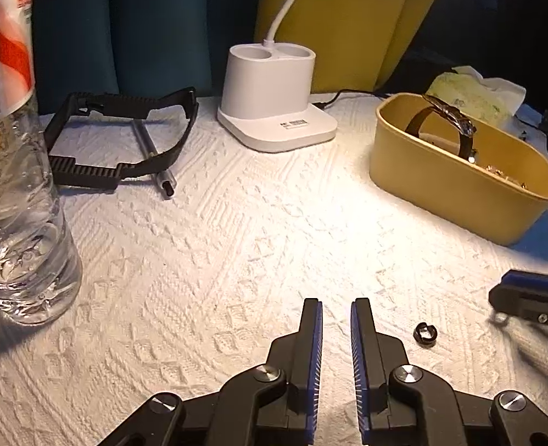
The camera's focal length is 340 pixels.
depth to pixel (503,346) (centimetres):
15.5
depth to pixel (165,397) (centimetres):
7.3
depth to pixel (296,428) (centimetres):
6.7
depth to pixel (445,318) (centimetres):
17.1
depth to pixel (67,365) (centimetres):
12.9
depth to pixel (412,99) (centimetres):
29.3
